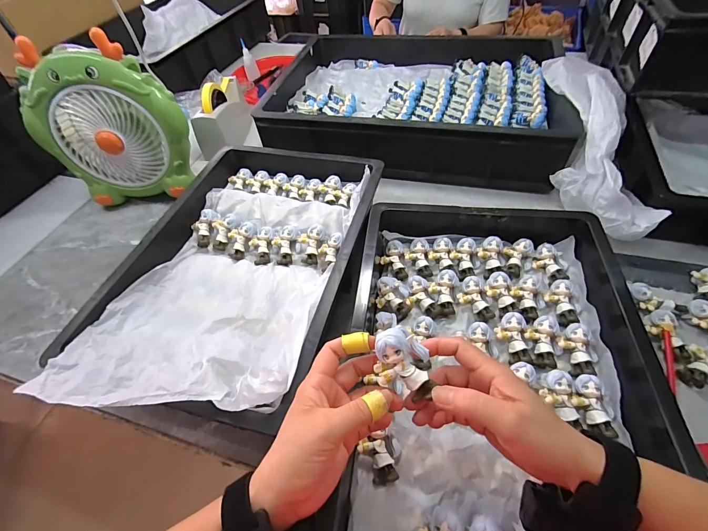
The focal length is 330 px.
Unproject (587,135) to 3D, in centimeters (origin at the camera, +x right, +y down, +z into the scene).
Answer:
(37.0, -20.5, 52.8)

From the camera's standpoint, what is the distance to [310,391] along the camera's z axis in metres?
0.26

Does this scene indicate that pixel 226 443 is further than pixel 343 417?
Yes

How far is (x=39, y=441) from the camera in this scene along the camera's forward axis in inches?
52.43

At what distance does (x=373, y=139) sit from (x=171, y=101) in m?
0.35

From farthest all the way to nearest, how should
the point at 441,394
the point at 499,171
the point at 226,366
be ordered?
the point at 499,171 > the point at 226,366 > the point at 441,394

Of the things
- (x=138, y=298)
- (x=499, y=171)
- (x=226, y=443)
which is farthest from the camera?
(x=499, y=171)

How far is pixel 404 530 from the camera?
30.6 centimetres

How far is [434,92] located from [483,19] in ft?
1.87

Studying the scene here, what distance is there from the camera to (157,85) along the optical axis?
0.54 m

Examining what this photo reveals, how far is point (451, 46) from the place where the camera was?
0.80 m

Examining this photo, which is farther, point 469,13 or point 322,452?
point 469,13

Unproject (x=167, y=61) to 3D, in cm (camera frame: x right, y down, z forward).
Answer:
(-48.4, -52.9, 86.3)

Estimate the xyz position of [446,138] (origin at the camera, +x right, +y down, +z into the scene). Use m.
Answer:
(0.161, -0.222, 0.582)

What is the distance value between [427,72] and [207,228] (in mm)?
632

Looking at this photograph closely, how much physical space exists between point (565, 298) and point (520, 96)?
1.502 ft

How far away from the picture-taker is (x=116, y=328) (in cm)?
42.7

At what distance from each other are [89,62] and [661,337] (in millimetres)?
869

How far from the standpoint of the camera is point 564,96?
0.57 meters

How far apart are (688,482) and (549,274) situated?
0.922ft

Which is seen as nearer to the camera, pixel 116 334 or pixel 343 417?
pixel 343 417

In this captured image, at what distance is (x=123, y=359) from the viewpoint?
1.210 ft

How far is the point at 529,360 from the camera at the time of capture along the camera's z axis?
0.39 metres
